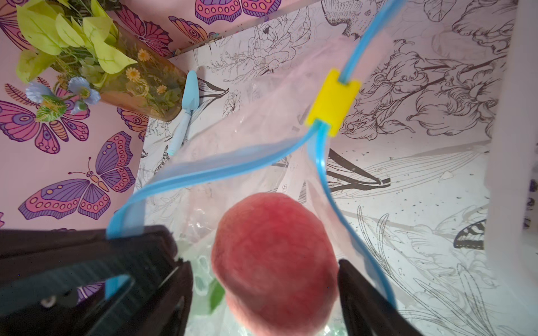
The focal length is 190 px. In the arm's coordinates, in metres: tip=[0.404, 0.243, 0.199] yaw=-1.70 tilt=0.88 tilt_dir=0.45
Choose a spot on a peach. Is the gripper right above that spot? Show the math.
Peach: pixel (273, 261)
Spot straight below the gripper: (265, 272)
Gap right in the image ≈ 0.010 m
Gap up in the image ≈ 0.008 m
Image right, in the arm's axes = (cos(yaw), sin(yaw)) = (cos(-1.70), sin(-1.70)) = (-0.129, -0.992)
Image up, in the arm's axes = (-sin(yaw), cos(yaw)) = (0.992, -0.129)
Move = gap right × image right + gap up × image up = 0.010 × (-0.129, -0.992) + 0.008 × (0.992, -0.129) = (0.007, -0.011) m
New position = tip + move = (0.404, 0.243) + (0.007, -0.011) = (0.411, 0.232) m
Distance to move = √(0.007² + (-0.011)²) = 0.013 m
Lined up (within 0.02 m)? 0.013 < 0.02, so yes
